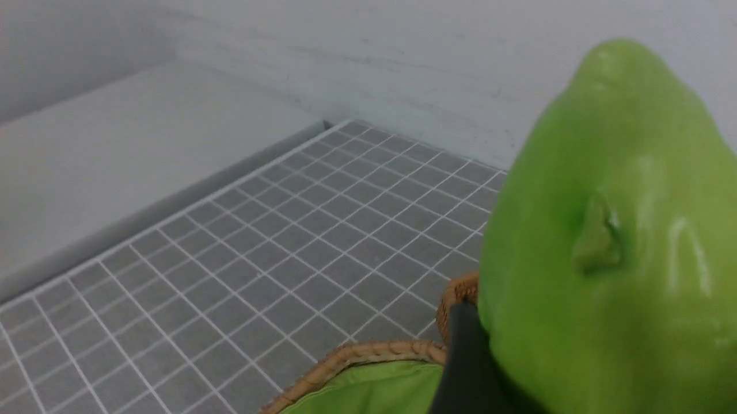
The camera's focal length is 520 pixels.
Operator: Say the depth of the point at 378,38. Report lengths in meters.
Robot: It's about 0.714 m away.
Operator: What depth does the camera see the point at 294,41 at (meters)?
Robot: It's about 0.847 m away.
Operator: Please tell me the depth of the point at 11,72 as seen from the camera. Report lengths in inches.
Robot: Close to 39.9 in.
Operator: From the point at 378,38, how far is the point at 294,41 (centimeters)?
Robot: Somewhere around 19.5 cm.
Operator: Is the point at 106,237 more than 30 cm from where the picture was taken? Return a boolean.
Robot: true
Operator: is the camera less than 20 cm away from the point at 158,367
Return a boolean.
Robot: false
